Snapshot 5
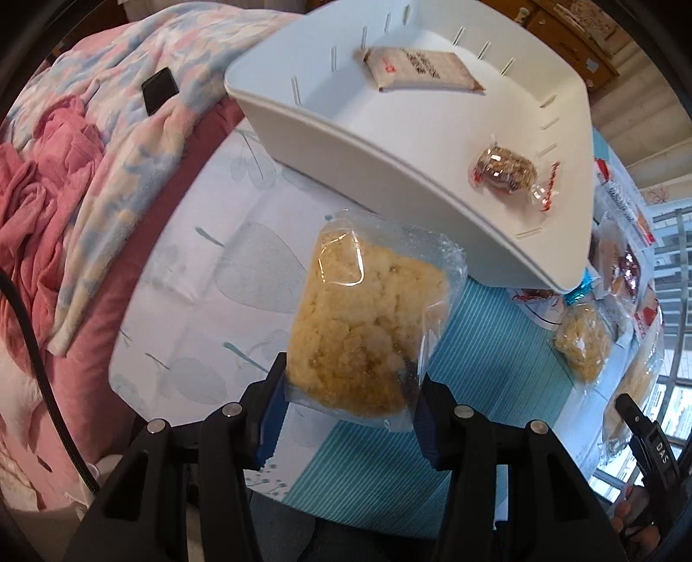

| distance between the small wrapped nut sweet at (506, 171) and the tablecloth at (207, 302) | 25.4 cm |
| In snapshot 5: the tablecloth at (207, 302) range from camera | 17.8 cm |
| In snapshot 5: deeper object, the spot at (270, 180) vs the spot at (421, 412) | The spot at (270, 180) |
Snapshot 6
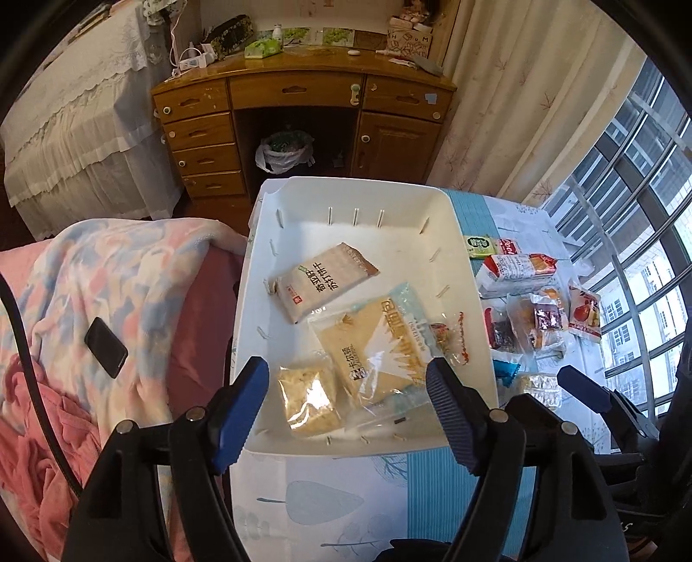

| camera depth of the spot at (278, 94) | 71.3 cm |
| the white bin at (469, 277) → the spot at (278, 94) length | 88.2 cm |
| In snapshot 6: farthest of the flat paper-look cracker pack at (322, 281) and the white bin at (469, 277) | The flat paper-look cracker pack |
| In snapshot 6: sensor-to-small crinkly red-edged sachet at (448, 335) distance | 27.8 cm |
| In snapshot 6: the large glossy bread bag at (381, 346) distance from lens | 26.9 cm |
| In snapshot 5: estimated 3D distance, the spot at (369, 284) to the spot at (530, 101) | 35.1 cm |
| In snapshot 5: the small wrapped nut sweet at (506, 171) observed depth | 16.9 cm |
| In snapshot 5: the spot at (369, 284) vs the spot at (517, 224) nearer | The spot at (369, 284) |
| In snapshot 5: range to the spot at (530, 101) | 20.7 cm |
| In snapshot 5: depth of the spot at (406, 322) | 9.6 cm |
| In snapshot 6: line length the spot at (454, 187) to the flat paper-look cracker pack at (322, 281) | 70.8 cm |
